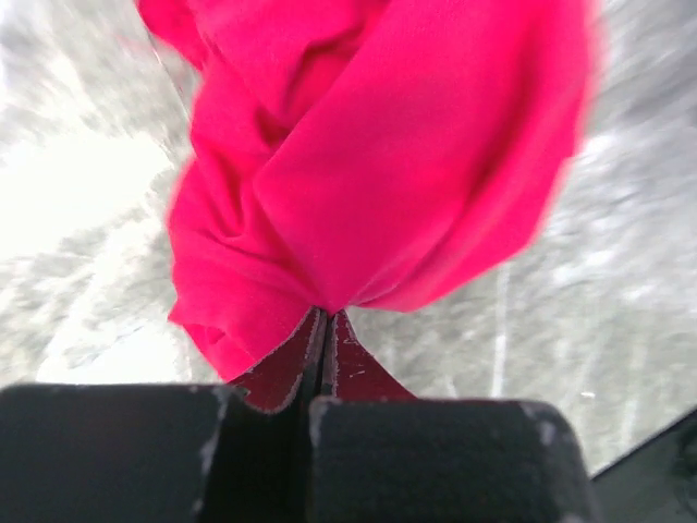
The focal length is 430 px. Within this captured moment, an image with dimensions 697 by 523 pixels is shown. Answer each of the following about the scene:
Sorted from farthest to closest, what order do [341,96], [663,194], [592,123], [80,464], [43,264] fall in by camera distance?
[663,194] → [592,123] → [43,264] → [341,96] → [80,464]

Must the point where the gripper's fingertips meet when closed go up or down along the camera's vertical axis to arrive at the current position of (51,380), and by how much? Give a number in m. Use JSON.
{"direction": "down", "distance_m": 0.040}

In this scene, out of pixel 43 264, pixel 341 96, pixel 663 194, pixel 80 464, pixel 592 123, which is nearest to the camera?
pixel 80 464

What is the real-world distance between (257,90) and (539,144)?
0.109m

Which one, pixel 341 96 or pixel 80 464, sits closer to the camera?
pixel 80 464

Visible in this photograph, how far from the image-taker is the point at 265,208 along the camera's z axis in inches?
6.18

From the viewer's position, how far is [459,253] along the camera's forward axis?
0.193 m

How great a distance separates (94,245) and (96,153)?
0.043m

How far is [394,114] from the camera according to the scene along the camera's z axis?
0.150 m

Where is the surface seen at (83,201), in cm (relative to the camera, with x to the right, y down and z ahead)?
(-12.2, -2.9, 19.6)

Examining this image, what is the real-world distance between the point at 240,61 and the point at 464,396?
0.238 metres

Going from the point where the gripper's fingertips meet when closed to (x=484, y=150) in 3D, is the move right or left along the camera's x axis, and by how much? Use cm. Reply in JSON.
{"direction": "right", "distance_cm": 6.0}

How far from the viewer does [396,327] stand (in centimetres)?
25.6

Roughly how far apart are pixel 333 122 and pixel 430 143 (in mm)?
39

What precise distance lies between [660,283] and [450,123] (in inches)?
10.11

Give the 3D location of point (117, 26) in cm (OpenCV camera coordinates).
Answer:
(-10.1, -10.5, 18.6)

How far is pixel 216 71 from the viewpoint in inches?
6.01

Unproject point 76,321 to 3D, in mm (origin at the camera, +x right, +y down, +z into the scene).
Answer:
(-131, 28, 205)

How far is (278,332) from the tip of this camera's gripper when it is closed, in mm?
36

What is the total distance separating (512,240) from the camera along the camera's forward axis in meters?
0.212

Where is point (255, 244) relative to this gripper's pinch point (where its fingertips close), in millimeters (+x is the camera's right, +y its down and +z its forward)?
(-31, -26, 21)

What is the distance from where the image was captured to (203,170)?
17.2 centimetres

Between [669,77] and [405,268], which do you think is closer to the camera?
[405,268]

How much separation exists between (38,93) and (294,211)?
13.0cm

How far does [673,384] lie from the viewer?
1.111 feet

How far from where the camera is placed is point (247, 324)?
177 millimetres

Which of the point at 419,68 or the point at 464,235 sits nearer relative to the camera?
the point at 419,68
